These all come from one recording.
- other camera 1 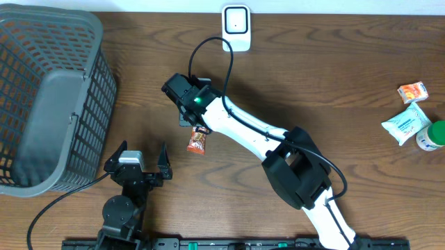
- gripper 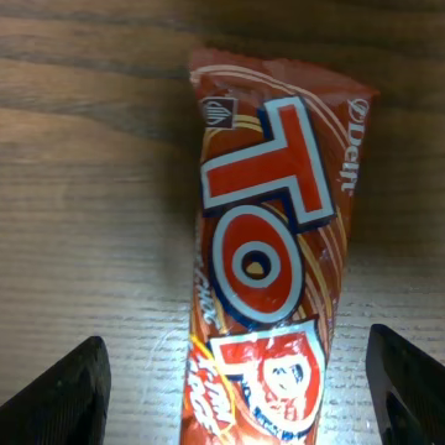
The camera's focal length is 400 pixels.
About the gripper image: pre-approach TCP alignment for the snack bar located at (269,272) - 1.1 centimeters to the right; 1.5 centimeters up
